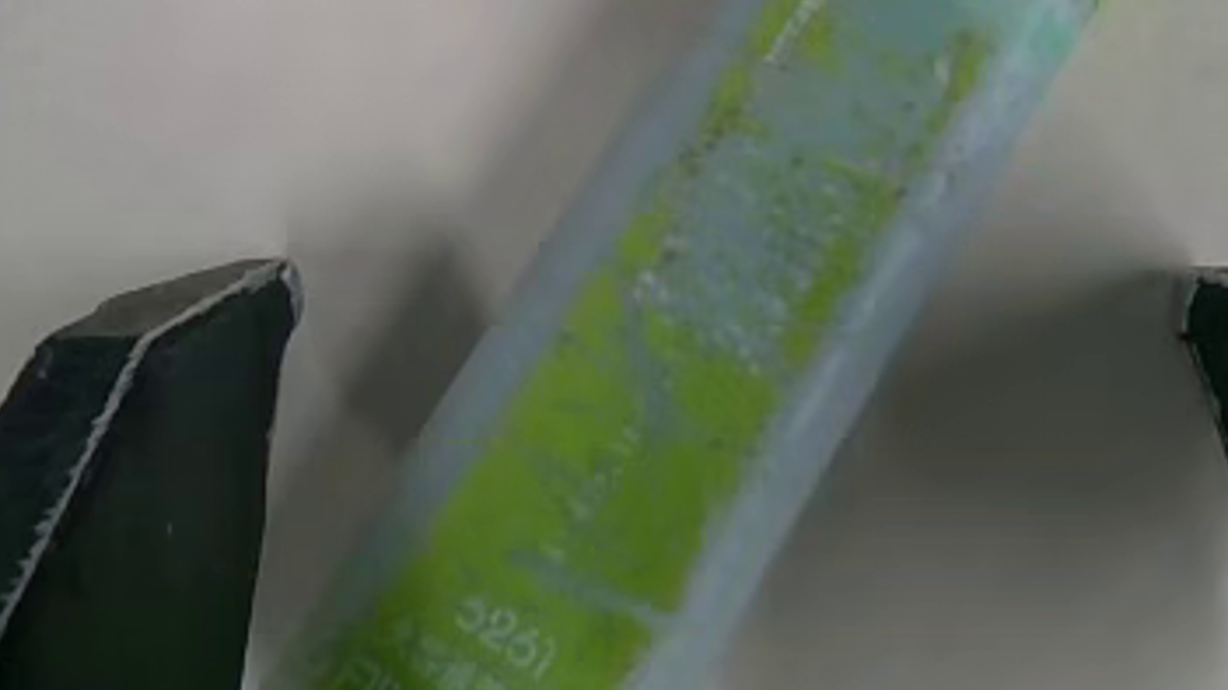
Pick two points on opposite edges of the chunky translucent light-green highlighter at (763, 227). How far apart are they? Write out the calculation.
Actual size ≈ 2.3 cm
Opposite edges: (617, 141), (915, 318)
Apparent size = √((915 − 617)² + (318 − 141)²) = 347 px
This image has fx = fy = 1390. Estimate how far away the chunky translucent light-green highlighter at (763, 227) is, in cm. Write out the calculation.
Distance = focal length × actual size / apparent size = 1390 × 2.3 / 347 = 9.2 cm
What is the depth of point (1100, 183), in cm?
10.5
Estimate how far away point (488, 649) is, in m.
0.084
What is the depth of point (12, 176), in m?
0.108
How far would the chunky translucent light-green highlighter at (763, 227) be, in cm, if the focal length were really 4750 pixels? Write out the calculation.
Distance = focal length × actual size / apparent size = 4750 × 2.3 / 347 = 31.5 cm
